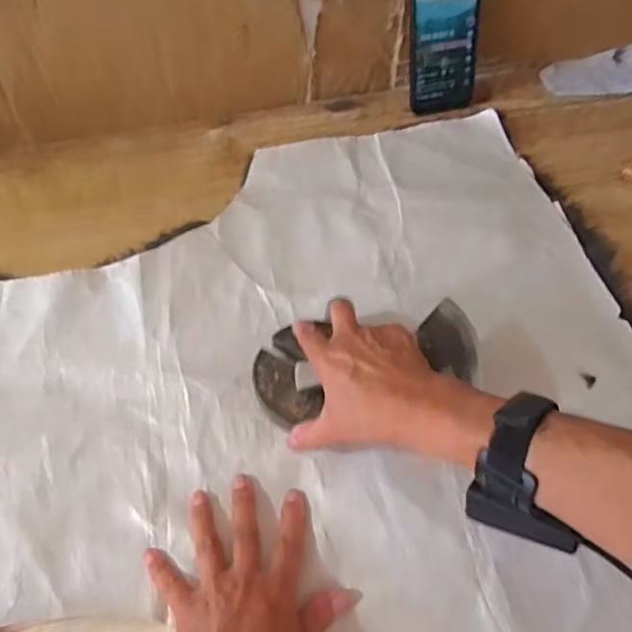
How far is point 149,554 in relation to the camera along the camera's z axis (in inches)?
15.80

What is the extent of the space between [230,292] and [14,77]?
352 millimetres

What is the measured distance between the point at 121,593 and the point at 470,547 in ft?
0.780

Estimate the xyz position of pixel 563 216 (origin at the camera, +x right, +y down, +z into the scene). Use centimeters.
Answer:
(24.0, -9.6, 55.9)

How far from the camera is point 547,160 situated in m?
0.631

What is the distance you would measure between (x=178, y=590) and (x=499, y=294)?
1.136 feet

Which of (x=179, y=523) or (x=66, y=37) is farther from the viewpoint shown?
(x=66, y=37)

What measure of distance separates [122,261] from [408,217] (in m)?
0.277

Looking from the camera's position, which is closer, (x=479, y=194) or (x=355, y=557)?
(x=355, y=557)

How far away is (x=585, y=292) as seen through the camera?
19.90 inches

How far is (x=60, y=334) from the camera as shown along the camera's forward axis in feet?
1.646

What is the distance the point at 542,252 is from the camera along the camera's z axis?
20.87 inches

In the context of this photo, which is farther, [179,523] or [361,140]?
[361,140]

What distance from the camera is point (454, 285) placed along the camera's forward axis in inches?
20.44

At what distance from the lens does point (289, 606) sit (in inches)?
14.23

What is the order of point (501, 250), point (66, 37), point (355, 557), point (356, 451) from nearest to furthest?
point (355, 557) → point (356, 451) → point (501, 250) → point (66, 37)

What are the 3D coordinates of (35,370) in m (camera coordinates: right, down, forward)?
(-0.233, 0.046, 0.481)

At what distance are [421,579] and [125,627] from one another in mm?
196

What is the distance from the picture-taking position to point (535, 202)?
575mm

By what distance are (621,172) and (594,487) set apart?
43.7 cm

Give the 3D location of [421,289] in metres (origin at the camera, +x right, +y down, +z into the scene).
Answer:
(0.095, -0.024, 0.521)

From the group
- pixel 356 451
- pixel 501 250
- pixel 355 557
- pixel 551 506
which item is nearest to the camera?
pixel 551 506

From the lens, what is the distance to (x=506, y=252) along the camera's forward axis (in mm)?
534
